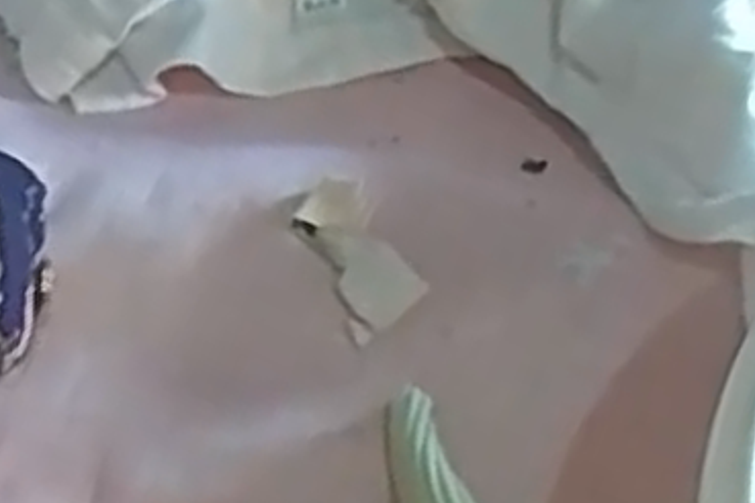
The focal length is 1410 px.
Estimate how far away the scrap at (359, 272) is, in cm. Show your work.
Edge pixels: (305, 192), (397, 321)
Actual span: about 3.3 cm
Apparent span = sqrt((397 - 305)^2 + (321 - 192)^2) = 158 px
Depth = focal length * actual span / apparent span = 1410 * 3.3 / 158 = 29.4 cm
